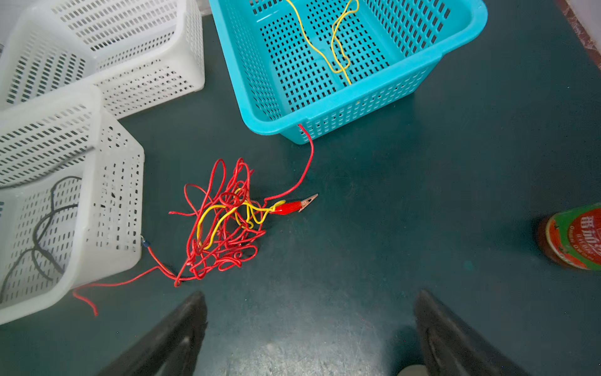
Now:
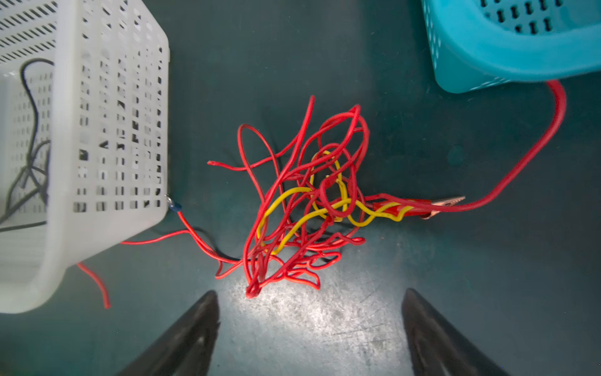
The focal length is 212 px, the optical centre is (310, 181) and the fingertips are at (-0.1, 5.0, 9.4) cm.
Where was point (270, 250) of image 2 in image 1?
[203, 247]
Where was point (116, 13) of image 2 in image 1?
[114, 141]
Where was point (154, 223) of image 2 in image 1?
[132, 263]
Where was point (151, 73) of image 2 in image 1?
[132, 169]
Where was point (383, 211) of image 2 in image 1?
[271, 209]
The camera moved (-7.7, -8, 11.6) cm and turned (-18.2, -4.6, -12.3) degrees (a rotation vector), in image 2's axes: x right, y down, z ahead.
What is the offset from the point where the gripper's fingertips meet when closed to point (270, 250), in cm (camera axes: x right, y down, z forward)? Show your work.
Match in image 1: (203, 247)
Lens distortion: small
Corrected for the turn = (203, 247) rotated by (18.2, 4.6, 12.3) degrees = (223, 156)
Shift in y = 156 - 250 = -94 px
Pixels from centre = 156 - 181 = -25 px
Depth = (focal length * move down - pixels from centre * move ahead) / shift = (212 * (-8) - (-25) * 11.6) / (-94) = (-1696 - (-290)) / (-94) = -1406 / (-94) = 15.0 cm
Right of the camera: about -2.8 cm
Down from the camera: about 4.6 cm
From the fingertips = (right, down, depth) - fingertips = (-2.8, 4.6, 15.0) - (-0.1, 5.0, 9.4) = (-2.7, -0.4, 5.6) cm
Would the fingertips close on that exact spot? no
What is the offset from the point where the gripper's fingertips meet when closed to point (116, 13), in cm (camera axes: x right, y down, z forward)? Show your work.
Match in image 1: (114, 141)
Lens distortion: small
Corrected for the turn = (114, 141) rotated by (18.2, 4.6, 12.3) degrees = (138, 25)
Shift in x = 138 - 116 = 22 px
Pixels from centre = 138 - 310 = -172 px
Depth = (focal length * move right - pixels from centre * move ahead) / shift = (212 * (-7.7) - (-172) * 11.6) / 22 = (-1632.4 - (-1995.2)) / 22 = 362.8 / 22 = 16.5 cm
Right of the camera: about -15.2 cm
Down from the camera: about -12.3 cm
From the fingertips = (right, down, depth) - fingertips = (-15.2, -12.3, 16.5) - (-0.1, 5.0, 9.4) = (-15.1, -17.3, 7.1) cm
Would the fingertips close on that exact spot? no
